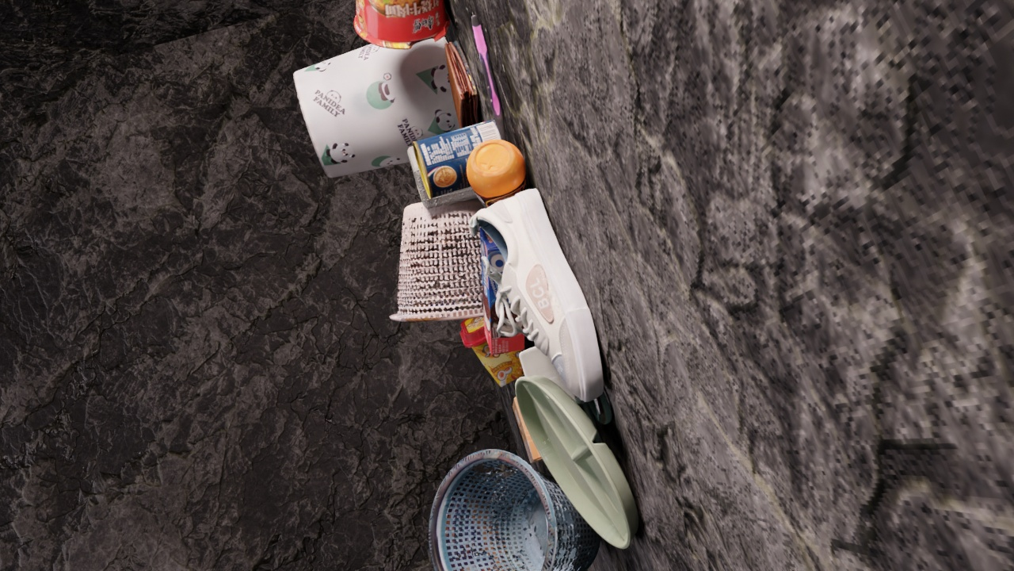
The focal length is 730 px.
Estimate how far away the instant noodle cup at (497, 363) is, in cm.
134.4
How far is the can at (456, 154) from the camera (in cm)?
93.3
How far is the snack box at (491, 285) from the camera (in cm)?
106.5
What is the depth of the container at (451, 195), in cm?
114.6
